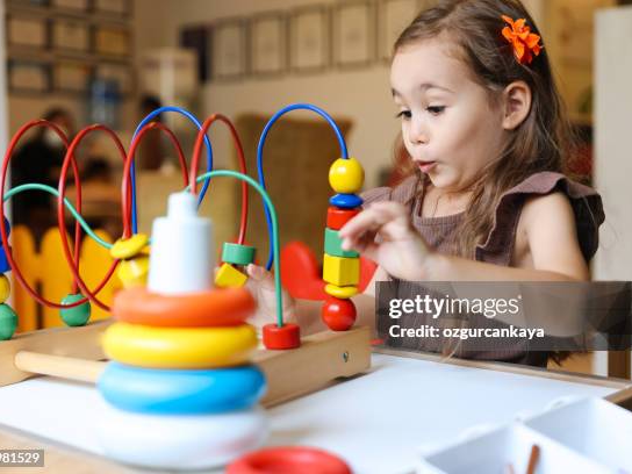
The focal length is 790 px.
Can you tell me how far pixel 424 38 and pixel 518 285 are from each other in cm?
37

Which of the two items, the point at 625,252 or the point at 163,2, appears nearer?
the point at 625,252

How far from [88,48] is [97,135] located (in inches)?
33.3

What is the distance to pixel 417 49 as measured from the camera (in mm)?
944

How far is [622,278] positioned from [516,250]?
1.27m

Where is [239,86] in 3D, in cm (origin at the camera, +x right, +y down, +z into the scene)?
(-53, -104, 545)

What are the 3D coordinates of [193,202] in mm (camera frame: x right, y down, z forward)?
(-72, -20, 467)

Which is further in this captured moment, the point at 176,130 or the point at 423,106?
the point at 176,130

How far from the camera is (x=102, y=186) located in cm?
432

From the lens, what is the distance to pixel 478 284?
729 millimetres

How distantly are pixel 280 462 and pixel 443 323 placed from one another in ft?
1.56

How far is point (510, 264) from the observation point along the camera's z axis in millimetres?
913

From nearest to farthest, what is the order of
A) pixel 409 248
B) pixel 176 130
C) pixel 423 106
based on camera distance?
pixel 409 248, pixel 423 106, pixel 176 130

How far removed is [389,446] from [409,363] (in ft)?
0.80

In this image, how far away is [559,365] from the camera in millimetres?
986

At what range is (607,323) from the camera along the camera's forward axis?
0.83 metres

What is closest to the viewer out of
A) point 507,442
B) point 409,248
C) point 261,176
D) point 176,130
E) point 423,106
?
point 507,442

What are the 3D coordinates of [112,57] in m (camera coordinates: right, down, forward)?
(-1.43, -1.26, 5.52)

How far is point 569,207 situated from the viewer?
0.86 metres

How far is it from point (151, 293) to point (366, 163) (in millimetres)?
4284

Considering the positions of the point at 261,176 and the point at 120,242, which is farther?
the point at 261,176

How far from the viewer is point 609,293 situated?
0.83 meters

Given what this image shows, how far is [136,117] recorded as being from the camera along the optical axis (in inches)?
224
